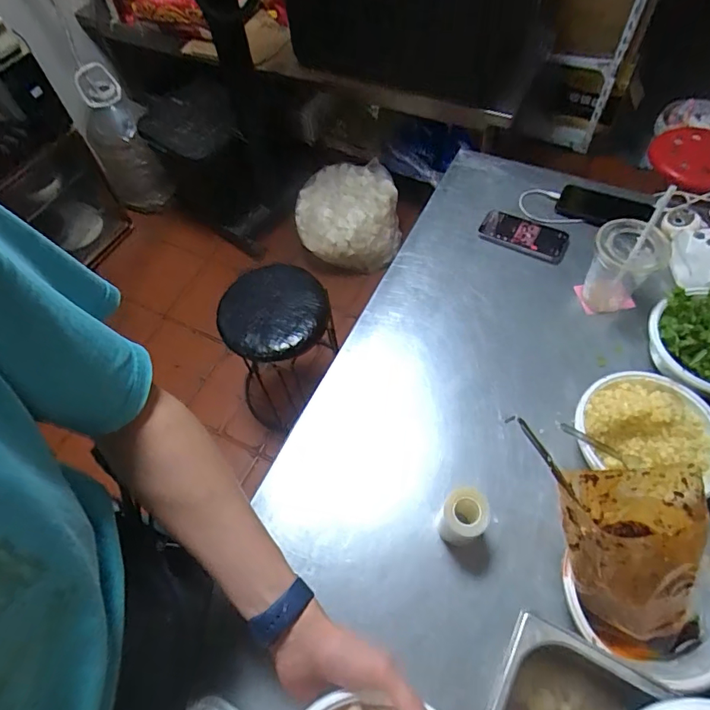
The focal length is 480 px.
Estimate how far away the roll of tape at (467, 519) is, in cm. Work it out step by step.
Endpoints: (463, 487), (463, 544)
True span ≈ 6.9 cm
Apparent span = 544 - 487 = 57 px
Depth = focal length * true span / apparent span = 480 * 6.9 / 57 = 58.1 cm
